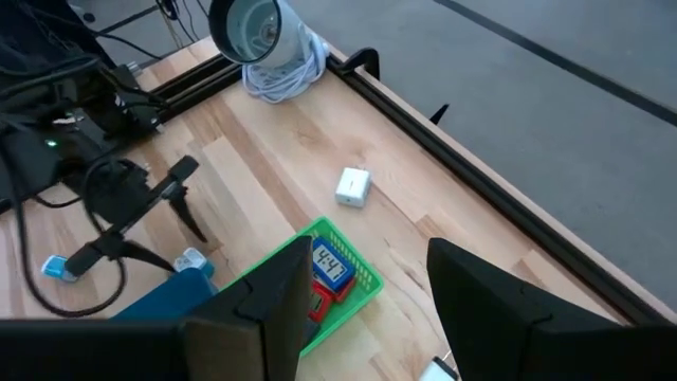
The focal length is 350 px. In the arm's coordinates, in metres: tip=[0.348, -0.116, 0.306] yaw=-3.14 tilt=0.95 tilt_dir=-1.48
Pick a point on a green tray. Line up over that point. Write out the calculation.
Green tray: at (321, 228)
Where the gripper would land: (385, 371)
Gap right in the picture ≈ -0.067 m
Gap up in the picture ≈ 0.151 m
Picture right, in the arm's axes = (cos(yaw), sin(yaw)) = (cos(-3.14), sin(-3.14)) = (-1.000, -0.002)
Picture up, in the arm's axes = (-sin(yaw), cos(yaw)) = (0.002, -1.000)
Move = gap right × picture right + gap up × picture up = -0.067 × (-1.000, -0.002) + 0.151 × (0.002, -1.000) = (0.067, -0.151) m
Goal = tip + move = (0.348, -0.116) + (0.067, -0.151) = (0.415, -0.267) m
Distance to move = √(0.067² + (-0.151)²) = 0.165 m
Lined up already (within 0.02 m)? 0.165 ≥ 0.02, so no
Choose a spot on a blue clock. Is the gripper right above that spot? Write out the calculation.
Blue clock: at (332, 268)
Where the gripper would land: (385, 371)
Gap right in the picture ≈ -0.055 m
Gap up in the picture ≈ 0.107 m
Picture right, in the arm's axes = (cos(yaw), sin(yaw)) = (cos(-3.14), sin(-3.14)) = (-1.000, -0.002)
Picture up, in the arm's axes = (-sin(yaw), cos(yaw)) = (0.002, -1.000)
Move = gap right × picture right + gap up × picture up = -0.055 × (-1.000, -0.002) + 0.107 × (0.002, -1.000) = (0.055, -0.107) m
Goal = tip + move = (0.348, -0.116) + (0.055, -0.107) = (0.403, -0.223) m
Distance to move = √(0.055² + (-0.107)²) = 0.120 m
Lined up (within 0.02 m)? 0.120 ≥ 0.02, so no
